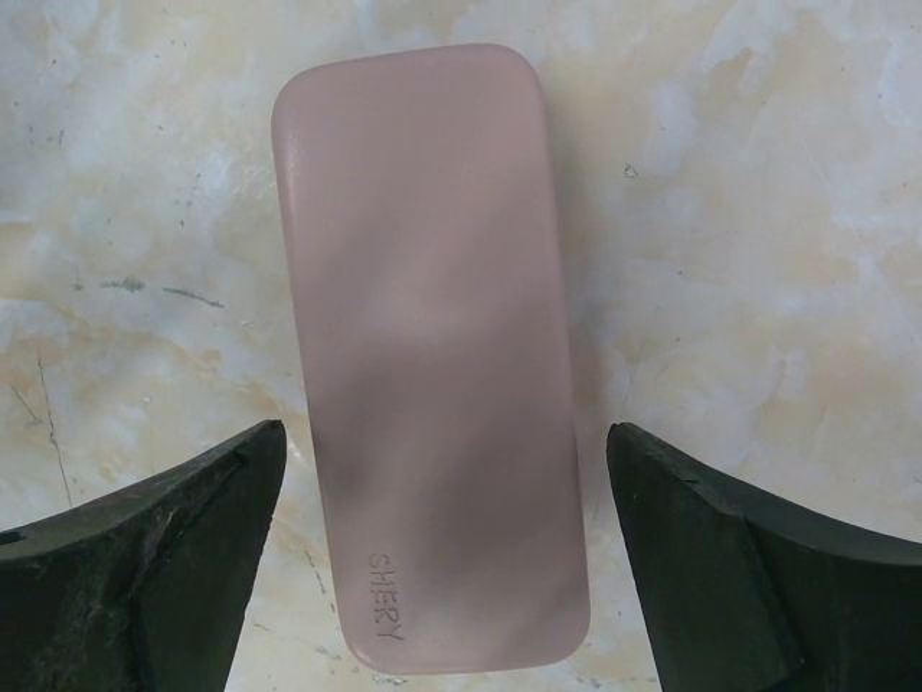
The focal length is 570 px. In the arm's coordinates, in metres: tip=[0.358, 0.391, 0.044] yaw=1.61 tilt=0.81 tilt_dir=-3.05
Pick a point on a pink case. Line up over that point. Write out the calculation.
Pink case: pixel (414, 159)
Spot straight below the gripper: (446, 427)
Offset right in the picture ≈ -0.007 m
Offset up in the picture ≈ 0.066 m
Picture right, in the arm's axes = (cos(yaw), sin(yaw)) = (cos(1.61), sin(1.61)) = (-0.039, 0.999)
Picture up, in the arm's axes = (-sin(yaw), cos(yaw)) = (-0.999, -0.039)
Move = offset right × picture right + offset up × picture up = -0.007 × (-0.039, 0.999) + 0.066 × (-0.999, -0.039) = (-0.066, -0.010) m
Goal = tip + move = (0.358, 0.391) + (-0.066, -0.010) = (0.292, 0.381) m
Distance to move = √((-0.066)² + (-0.010)²) = 0.067 m
Lined up before the move (within 0.02 m)? 0.067 ≥ 0.02, so no
